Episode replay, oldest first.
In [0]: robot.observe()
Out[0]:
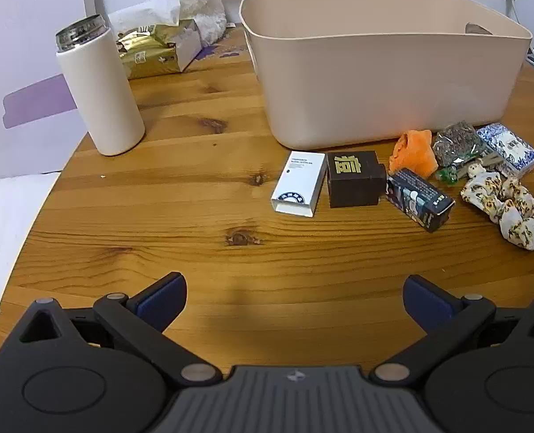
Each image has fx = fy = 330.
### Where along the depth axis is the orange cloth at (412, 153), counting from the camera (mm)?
250mm.

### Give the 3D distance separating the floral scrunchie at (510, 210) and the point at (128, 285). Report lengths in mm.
306mm.

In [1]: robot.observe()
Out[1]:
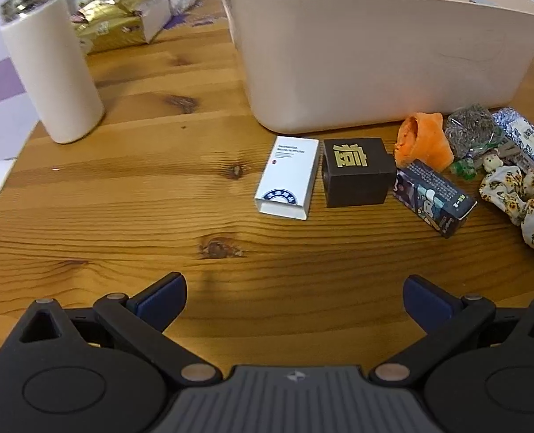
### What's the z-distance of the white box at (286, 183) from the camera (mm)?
209mm.

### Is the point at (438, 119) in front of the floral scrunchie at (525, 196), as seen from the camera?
Nope.

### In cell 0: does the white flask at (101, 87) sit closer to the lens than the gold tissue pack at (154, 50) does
Yep.

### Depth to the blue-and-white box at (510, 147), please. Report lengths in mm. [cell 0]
248mm.

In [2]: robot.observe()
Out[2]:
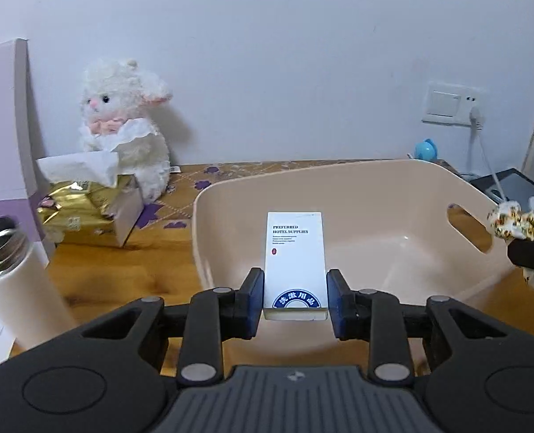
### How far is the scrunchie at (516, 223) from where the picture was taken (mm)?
174mm.

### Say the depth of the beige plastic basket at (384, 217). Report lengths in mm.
408mm.

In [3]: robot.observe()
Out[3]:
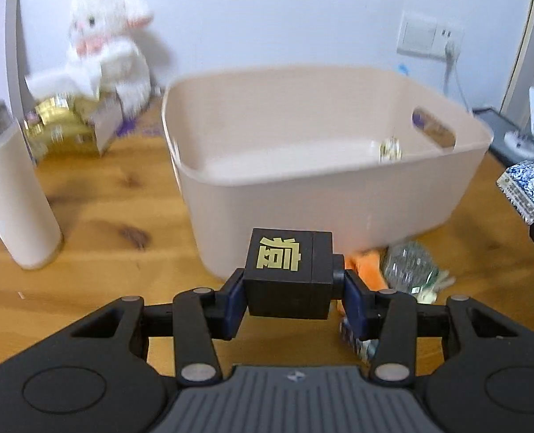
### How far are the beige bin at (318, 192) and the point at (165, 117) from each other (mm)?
140mm.

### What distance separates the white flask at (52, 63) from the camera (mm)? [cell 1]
214mm.

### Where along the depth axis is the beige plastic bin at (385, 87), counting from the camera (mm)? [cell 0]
243mm.

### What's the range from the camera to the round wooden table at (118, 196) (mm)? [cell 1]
235mm.

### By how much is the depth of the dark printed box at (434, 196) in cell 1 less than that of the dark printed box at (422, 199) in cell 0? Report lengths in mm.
41mm.

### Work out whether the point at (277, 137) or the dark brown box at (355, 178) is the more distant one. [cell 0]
The point at (277, 137).

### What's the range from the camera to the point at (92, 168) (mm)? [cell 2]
399mm.

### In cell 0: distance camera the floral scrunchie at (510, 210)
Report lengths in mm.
208mm.

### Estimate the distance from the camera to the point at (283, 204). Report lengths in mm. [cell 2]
359mm.

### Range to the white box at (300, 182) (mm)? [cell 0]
262mm.

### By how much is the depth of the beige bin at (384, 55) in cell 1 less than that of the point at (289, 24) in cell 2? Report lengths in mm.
305mm.

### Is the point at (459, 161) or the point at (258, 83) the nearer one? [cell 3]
The point at (459, 161).

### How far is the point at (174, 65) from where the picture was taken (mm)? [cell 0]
464mm.

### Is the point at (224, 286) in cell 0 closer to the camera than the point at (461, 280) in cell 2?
Yep.

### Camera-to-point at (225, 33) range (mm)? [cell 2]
491mm.

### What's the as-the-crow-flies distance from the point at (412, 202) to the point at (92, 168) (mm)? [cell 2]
427mm.

